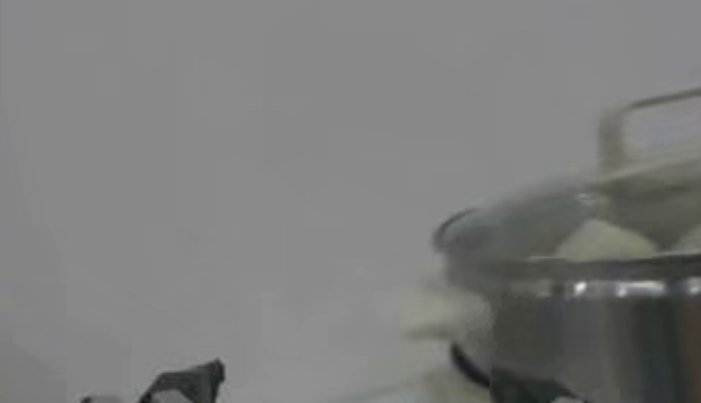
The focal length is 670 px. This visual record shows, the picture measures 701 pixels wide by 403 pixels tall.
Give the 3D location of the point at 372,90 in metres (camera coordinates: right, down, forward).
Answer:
(0.023, -0.116, 0.709)

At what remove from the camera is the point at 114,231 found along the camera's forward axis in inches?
27.49

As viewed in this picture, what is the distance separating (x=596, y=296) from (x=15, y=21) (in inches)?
24.83

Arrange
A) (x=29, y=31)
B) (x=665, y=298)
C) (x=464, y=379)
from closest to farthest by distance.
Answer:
(x=665, y=298), (x=464, y=379), (x=29, y=31)

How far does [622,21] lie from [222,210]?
1.548 feet

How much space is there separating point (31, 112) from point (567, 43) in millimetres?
568

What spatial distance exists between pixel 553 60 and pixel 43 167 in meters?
0.550

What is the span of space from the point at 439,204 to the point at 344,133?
12.8cm

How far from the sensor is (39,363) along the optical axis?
0.704 meters

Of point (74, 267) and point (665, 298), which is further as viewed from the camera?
point (74, 267)

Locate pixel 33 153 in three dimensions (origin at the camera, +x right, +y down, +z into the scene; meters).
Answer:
(-0.330, -0.049, 0.684)

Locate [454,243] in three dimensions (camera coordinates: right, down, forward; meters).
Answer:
(0.062, 0.025, 0.403)

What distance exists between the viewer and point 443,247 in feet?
1.300

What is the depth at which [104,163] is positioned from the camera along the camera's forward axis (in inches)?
27.21

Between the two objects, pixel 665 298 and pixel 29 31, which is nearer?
pixel 665 298

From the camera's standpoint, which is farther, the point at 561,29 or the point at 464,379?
the point at 561,29

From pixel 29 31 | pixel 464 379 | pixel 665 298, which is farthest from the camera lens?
pixel 29 31

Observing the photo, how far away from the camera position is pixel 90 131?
687mm

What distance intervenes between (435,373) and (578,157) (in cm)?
40.6

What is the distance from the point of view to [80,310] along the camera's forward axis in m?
0.703

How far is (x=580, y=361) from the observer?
0.960 ft

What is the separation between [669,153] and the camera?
0.735 m

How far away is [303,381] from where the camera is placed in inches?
28.83
